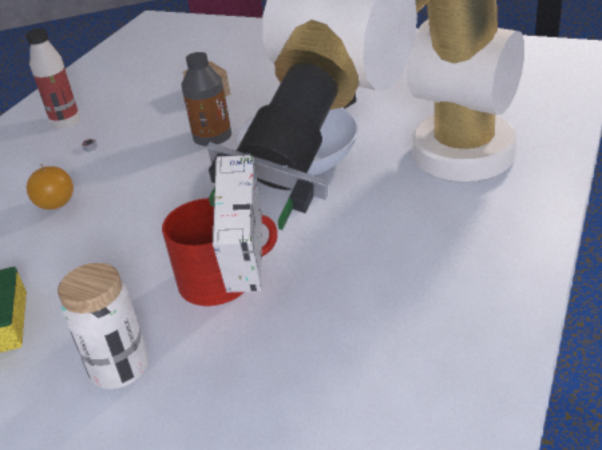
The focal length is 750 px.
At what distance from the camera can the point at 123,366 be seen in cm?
72.2

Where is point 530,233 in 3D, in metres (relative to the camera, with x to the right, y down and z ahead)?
(0.264, 0.009, 0.863)

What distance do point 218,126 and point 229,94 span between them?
0.152m

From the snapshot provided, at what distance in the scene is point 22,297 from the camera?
0.846m

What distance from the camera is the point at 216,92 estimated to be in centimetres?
105.0

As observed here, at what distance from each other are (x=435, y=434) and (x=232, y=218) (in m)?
0.273

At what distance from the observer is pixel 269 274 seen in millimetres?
854

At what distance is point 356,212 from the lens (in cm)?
92.8

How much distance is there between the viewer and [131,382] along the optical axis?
738 millimetres

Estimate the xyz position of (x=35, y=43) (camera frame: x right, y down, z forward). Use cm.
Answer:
(-39.3, -27.0, 110.3)

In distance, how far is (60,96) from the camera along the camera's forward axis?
115.2 centimetres

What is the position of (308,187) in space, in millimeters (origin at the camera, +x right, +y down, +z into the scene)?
(6, -31, 616)

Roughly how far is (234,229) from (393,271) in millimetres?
319

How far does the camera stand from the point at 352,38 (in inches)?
25.70

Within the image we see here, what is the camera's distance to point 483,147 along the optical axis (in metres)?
0.951
